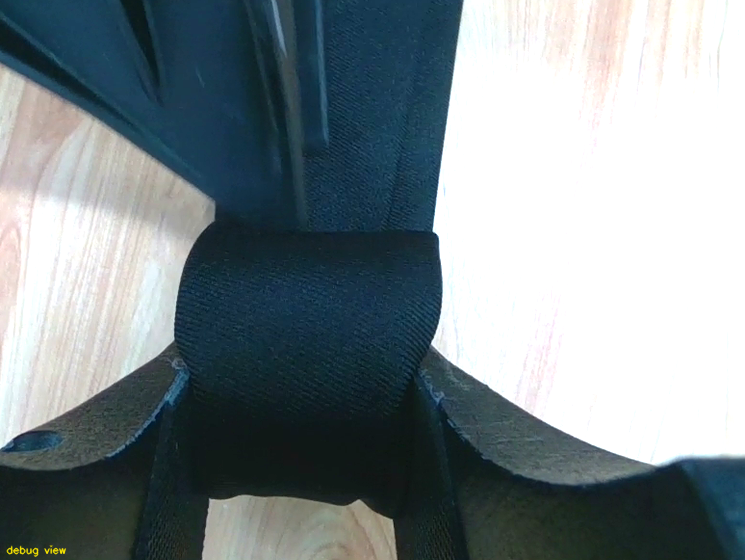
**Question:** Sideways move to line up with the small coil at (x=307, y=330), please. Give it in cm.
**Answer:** right by 0.1 cm

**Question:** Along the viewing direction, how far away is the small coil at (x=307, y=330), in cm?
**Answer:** 11.5 cm

